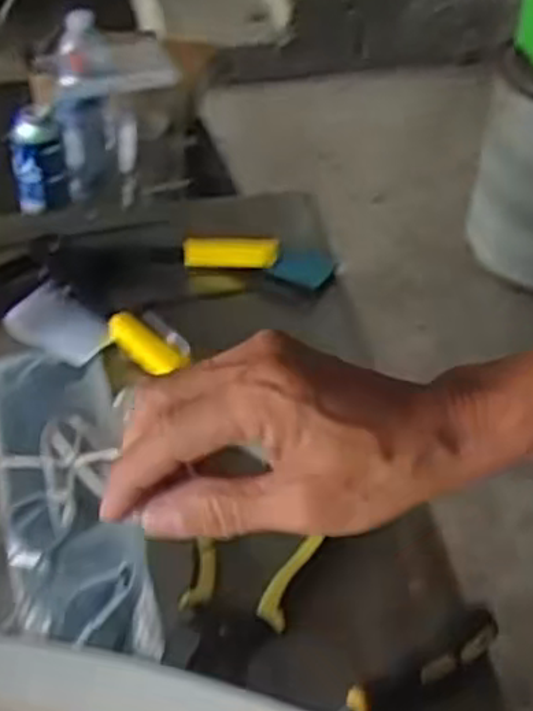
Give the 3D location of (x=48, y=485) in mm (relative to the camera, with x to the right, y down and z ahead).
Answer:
(-162, 97, 670)

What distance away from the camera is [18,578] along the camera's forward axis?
61.4cm

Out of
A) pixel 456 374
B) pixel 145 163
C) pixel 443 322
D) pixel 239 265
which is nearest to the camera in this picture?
pixel 456 374

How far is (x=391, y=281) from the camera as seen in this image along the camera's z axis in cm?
213.9

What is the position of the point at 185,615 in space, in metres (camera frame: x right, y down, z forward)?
(-0.053, 0.172, 0.597)

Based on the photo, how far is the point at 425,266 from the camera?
2.149 meters

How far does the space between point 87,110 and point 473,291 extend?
1.256 meters

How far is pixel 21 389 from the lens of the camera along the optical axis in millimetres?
746

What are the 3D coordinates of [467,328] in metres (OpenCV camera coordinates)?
(0.472, -0.063, 2.190)

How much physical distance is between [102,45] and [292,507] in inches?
42.20

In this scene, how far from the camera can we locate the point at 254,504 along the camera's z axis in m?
0.342

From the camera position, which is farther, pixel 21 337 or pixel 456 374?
pixel 21 337

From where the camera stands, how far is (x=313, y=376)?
0.339 metres

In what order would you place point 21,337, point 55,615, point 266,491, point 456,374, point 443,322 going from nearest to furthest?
1. point 266,491
2. point 456,374
3. point 55,615
4. point 21,337
5. point 443,322

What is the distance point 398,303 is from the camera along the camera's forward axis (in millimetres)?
2153

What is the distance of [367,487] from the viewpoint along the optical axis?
34.3 centimetres

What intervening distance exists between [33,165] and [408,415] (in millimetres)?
883

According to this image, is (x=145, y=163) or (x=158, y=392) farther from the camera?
(x=145, y=163)

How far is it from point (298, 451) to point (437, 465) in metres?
0.056

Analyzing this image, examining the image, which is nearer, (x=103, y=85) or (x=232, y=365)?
(x=232, y=365)

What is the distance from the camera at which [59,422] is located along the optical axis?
0.713 metres

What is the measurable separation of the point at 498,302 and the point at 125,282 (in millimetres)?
1464

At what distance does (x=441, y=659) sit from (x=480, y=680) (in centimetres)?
3.4
